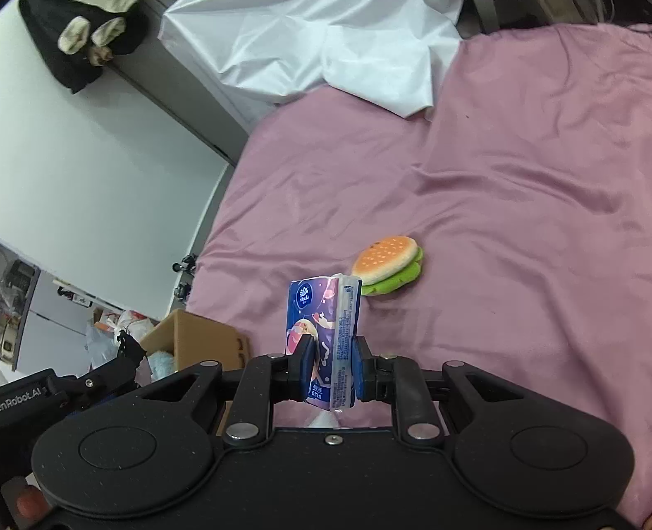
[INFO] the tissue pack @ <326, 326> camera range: 13.8 centimeters.
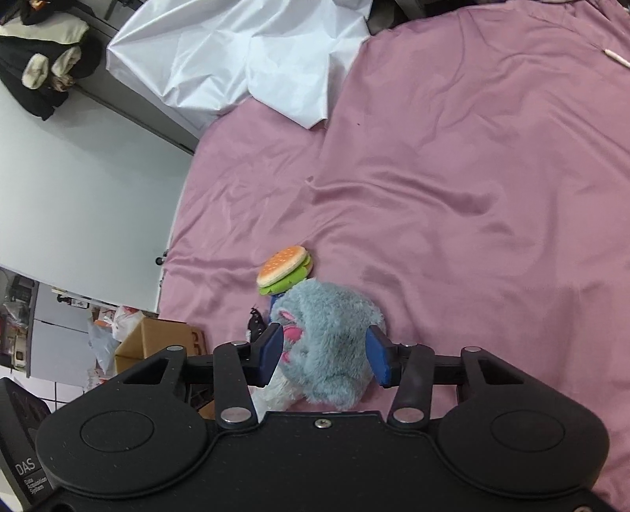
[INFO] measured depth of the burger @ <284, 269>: 27.5 centimeters.
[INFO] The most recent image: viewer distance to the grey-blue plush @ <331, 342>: 18.8 centimeters.
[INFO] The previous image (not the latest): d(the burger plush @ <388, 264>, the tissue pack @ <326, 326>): 10.5 centimeters.
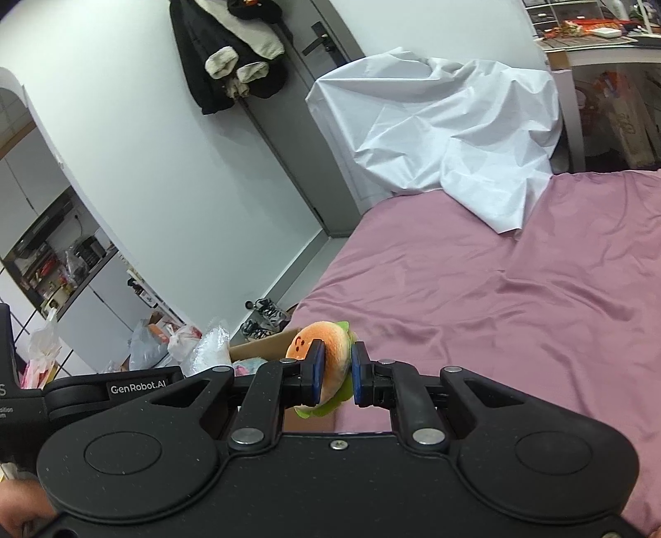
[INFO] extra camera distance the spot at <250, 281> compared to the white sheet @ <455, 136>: 89.0 centimeters.
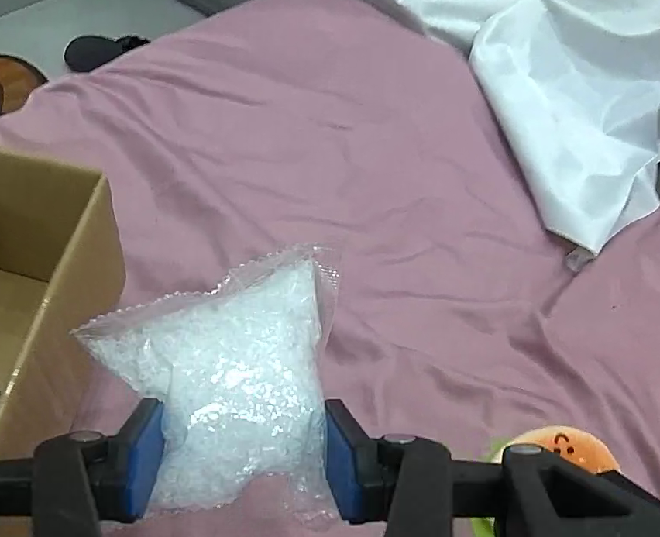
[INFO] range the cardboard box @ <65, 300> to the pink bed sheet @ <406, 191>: 26.5 centimeters.
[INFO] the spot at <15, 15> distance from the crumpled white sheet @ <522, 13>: 118.4 centimeters.
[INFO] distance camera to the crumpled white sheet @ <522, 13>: 55.8 centimeters.
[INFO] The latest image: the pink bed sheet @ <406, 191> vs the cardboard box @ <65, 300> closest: The cardboard box.
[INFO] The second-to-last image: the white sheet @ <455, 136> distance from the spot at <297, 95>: 87.6 centimeters.
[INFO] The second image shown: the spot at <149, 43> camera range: 46.4 centimeters.
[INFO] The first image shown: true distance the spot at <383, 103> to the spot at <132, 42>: 112.1 centimeters.
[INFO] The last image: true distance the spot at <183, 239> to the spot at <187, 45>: 21.2 centimeters.
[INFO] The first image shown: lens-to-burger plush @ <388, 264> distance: 22.8 centimeters.
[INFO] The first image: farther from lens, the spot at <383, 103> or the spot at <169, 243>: The spot at <169, 243>.
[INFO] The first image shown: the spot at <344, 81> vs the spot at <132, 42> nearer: The spot at <344, 81>.
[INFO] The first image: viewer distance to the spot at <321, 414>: 23.9 centimeters.
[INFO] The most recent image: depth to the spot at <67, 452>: 8.7 centimeters.
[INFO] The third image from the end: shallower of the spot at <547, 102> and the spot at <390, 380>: The spot at <390, 380>.
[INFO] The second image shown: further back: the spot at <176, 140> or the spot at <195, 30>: The spot at <176, 140>.
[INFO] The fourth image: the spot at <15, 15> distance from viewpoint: 115.6 centimeters.
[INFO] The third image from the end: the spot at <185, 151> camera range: 148.2 centimeters.
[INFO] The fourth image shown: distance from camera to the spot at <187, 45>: 44.3 centimeters.
